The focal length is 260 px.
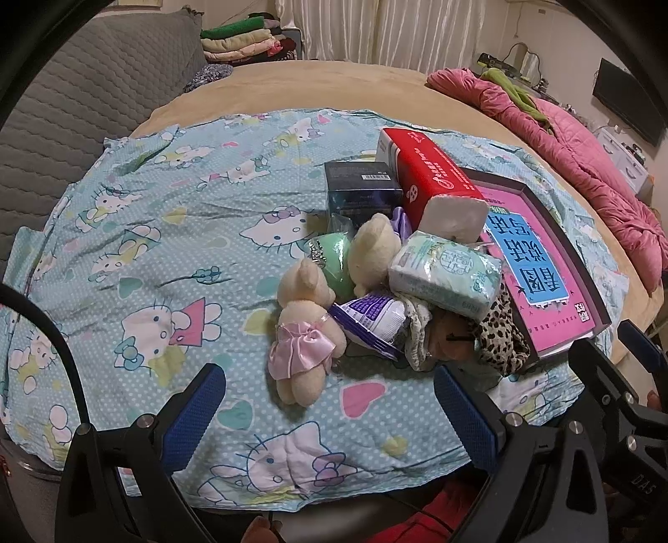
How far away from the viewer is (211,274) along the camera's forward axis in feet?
0.75

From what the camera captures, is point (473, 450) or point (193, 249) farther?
point (193, 249)

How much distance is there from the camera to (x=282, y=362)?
16.0 cm

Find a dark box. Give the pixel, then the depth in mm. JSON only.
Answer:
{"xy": [361, 190], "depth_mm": 229}

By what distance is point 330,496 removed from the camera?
16.3 cm

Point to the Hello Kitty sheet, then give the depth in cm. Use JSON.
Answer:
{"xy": [146, 234], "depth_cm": 26.5}

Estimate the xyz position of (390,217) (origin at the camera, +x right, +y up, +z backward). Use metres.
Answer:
(0.061, 0.077, -0.253)

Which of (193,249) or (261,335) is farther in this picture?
(193,249)

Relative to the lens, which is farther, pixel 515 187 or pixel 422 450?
pixel 515 187

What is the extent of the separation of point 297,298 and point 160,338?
14.2 cm

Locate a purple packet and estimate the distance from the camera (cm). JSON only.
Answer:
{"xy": [370, 320], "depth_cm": 16.8}

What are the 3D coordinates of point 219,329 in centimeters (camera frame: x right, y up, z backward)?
(-9.4, -3.2, -20.1)

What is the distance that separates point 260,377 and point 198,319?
0.08m

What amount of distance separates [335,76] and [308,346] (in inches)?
44.58

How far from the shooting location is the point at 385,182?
23.8 centimetres

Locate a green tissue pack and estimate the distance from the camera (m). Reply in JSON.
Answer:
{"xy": [445, 274], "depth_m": 0.157}

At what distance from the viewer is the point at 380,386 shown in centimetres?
18.8

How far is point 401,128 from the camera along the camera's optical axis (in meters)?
0.47

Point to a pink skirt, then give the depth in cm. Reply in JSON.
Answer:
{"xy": [303, 330], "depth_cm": 16.1}

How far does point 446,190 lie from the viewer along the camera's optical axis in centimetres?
20.0

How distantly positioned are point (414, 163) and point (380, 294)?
0.15m

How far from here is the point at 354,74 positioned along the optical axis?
2.848 feet
